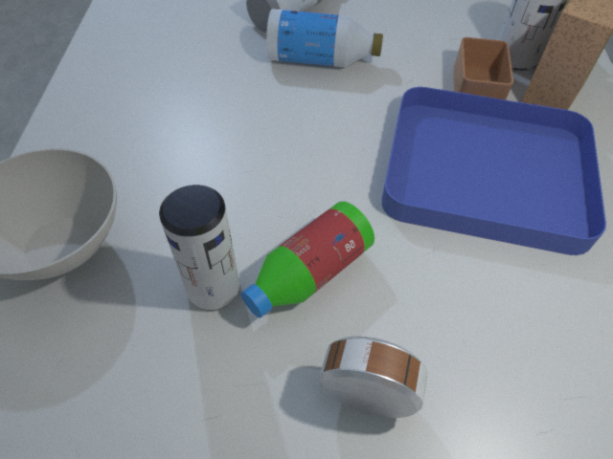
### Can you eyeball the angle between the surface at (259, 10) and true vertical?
0 deg.

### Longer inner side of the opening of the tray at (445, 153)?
23.1cm.

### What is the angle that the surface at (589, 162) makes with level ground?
90 deg.

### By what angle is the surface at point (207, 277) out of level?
90 deg.

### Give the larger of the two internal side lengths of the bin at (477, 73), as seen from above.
9.1cm.

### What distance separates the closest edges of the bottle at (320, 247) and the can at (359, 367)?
5.9cm.

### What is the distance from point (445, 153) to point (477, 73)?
17.4cm.

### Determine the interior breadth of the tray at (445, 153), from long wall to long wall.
20.0cm.

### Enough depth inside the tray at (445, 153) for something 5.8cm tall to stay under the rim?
No.

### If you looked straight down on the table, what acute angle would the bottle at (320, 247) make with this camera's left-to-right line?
43 deg.

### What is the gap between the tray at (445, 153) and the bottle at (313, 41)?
8.0cm.

